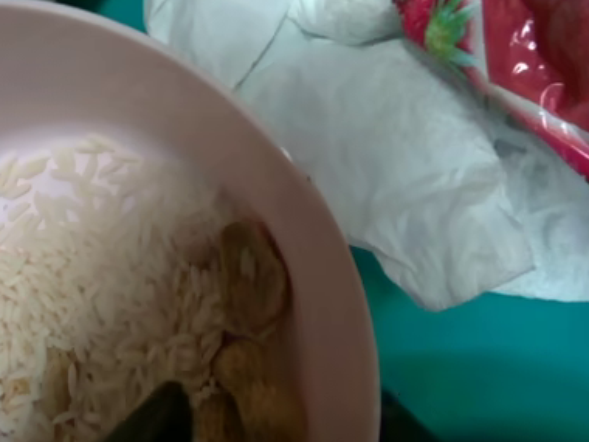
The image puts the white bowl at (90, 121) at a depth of 0.102 meters.
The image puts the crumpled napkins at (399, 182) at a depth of 0.109 meters.
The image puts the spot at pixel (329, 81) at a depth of 0.109 meters.
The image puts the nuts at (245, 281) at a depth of 0.104 meters.
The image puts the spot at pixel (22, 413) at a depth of 0.109 meters.
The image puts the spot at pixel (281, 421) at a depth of 0.099 meters.
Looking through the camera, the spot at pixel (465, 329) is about 0.125 meters away.
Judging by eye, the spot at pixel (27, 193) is 0.111 meters from the camera.
